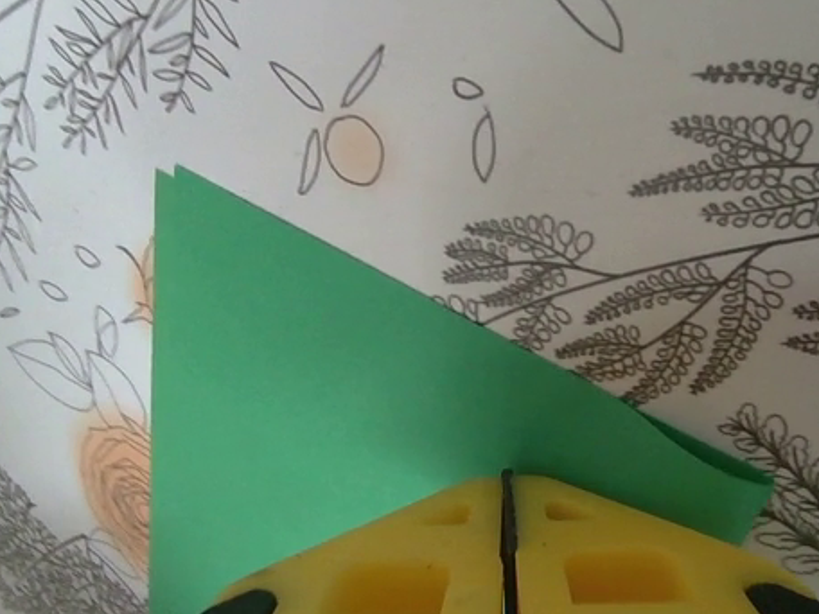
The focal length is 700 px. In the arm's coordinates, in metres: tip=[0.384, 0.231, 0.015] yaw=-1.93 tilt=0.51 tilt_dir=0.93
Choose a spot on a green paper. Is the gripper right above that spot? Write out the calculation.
Green paper: pixel (327, 397)
Where the gripper would land: (514, 499)
Gap right in the image ≈ -0.030 m
Gap up in the image ≈ 0.009 m
Image right, in the arm's axes = (cos(yaw), sin(yaw)) = (cos(-1.93), sin(-1.93)) = (-0.352, -0.936)
Image up, in the arm's axes = (-sin(yaw), cos(yaw)) = (0.936, -0.352)
Move = gap right × image right + gap up × image up = -0.030 × (-0.352, -0.936) + 0.009 × (0.936, -0.352) = (0.019, 0.025) m
Goal = tip + move = (0.384, 0.231) + (0.019, 0.025) = (0.403, 0.256) m
Length of the move = √(0.019² + 0.025²) = 0.031 m
Lined up (within 0.02 m)? 0.031 ≥ 0.02, so no
